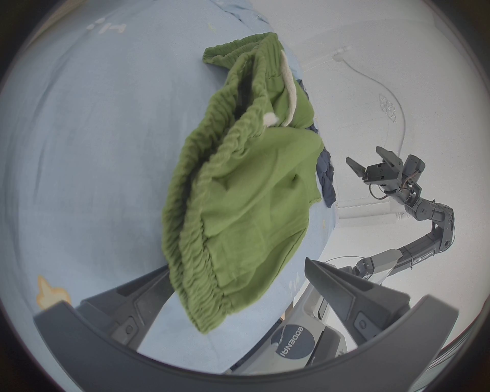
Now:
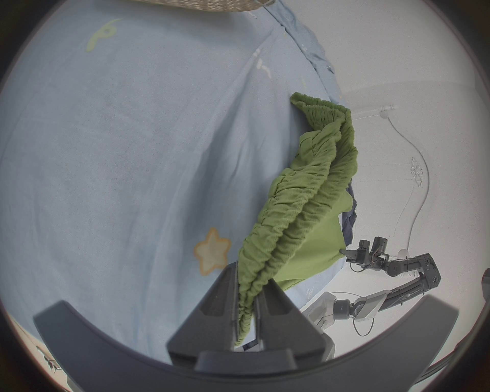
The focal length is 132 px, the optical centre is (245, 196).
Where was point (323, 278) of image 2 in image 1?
[312, 254]
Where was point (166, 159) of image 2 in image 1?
out of view
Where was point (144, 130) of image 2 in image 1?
out of view
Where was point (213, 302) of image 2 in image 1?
on the gripper
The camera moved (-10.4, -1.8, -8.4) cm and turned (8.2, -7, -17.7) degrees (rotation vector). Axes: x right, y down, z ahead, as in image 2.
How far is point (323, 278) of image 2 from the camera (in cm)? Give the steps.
Same point in image 1: (312, 254)
Lens distortion: too large to triangulate
Estimated depth ~ 35.0 cm
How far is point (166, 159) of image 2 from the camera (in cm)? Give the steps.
Same point in image 1: out of view, so can't triangulate
Estimated depth ~ 7.6 cm
